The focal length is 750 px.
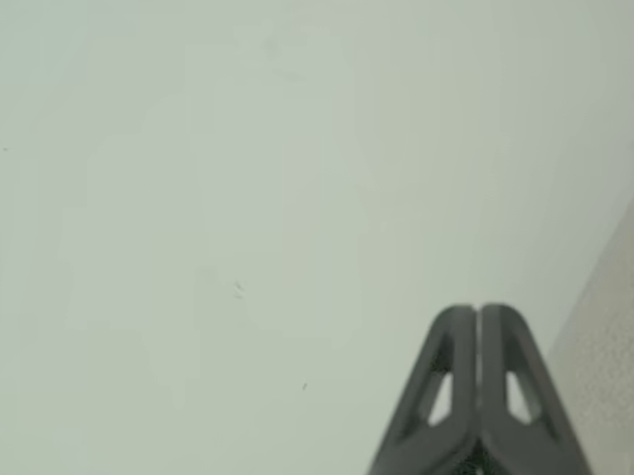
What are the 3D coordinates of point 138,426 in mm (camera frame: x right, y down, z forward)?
(-189, 205, 854)

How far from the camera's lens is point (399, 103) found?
0.633m

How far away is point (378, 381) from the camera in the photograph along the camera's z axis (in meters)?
0.786

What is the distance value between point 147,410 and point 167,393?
0.034 metres

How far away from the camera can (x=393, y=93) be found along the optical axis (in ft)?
2.068

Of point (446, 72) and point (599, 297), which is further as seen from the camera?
point (446, 72)

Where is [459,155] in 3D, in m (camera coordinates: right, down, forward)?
(0.124, -0.074, 0.648)

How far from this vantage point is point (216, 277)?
29.29 inches

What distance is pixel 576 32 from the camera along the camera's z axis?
0.578 m

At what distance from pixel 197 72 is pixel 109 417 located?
40.4 centimetres

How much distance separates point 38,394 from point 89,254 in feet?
0.585

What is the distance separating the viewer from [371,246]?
0.704 metres

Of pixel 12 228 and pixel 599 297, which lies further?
pixel 12 228

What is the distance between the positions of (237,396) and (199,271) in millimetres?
159

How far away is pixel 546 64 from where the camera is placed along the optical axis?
595 mm

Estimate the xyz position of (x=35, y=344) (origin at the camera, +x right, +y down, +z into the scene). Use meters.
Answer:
(-0.269, 0.105, 0.795)

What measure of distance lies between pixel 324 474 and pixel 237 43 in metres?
0.492

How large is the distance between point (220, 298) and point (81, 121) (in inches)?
7.84

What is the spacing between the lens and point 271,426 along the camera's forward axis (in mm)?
836

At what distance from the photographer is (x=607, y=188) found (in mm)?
635
